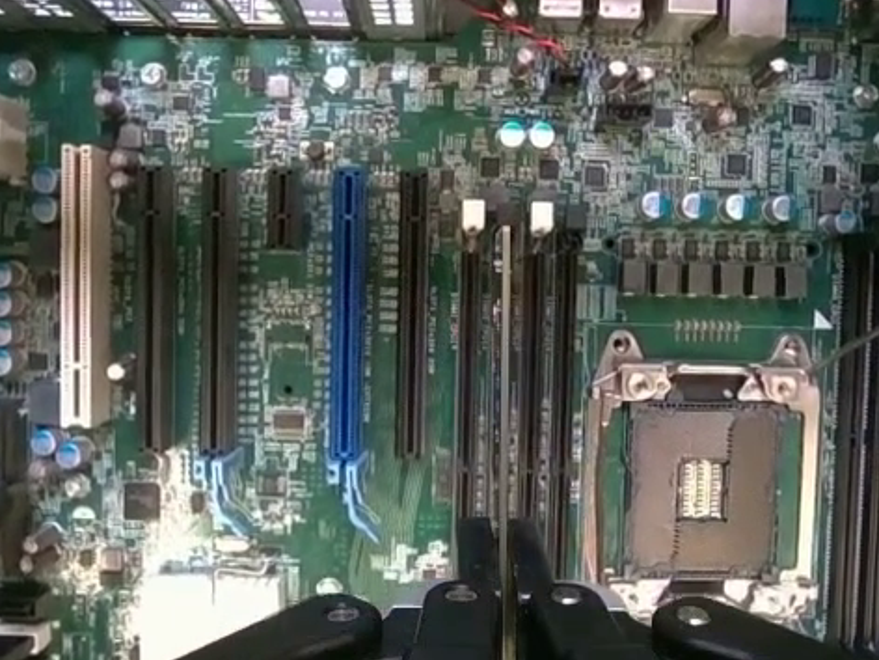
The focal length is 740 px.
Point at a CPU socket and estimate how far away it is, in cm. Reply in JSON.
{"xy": [704, 485], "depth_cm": 23.8}
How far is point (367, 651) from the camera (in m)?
0.096
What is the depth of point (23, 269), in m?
0.233
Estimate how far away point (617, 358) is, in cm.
23.7
